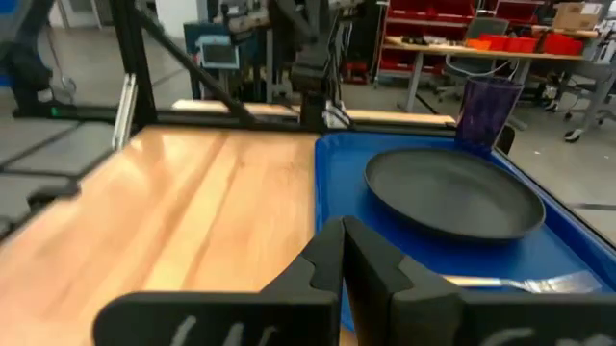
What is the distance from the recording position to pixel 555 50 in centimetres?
310.8

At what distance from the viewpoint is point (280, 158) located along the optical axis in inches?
22.81

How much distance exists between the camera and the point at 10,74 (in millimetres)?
592

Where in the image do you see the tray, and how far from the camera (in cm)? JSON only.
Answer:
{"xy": [339, 188], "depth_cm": 50.1}

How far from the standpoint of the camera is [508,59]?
3.250m

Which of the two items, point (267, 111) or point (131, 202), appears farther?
point (267, 111)

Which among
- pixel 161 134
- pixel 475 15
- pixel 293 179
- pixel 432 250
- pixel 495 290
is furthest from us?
pixel 475 15

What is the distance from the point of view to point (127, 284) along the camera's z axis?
0.319 metres

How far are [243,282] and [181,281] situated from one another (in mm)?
64

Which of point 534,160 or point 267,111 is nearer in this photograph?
point 267,111

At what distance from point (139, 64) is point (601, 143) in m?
4.107

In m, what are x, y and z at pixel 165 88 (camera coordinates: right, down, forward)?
(-1.557, -0.935, 3.352)

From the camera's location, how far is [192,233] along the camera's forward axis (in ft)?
1.278

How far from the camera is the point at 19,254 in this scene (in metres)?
0.343

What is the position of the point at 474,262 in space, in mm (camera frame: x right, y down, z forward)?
(200, 106, 375)

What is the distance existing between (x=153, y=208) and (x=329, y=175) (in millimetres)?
276

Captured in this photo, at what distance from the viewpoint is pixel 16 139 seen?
2300 mm

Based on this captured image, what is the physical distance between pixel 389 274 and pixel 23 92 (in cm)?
85.2
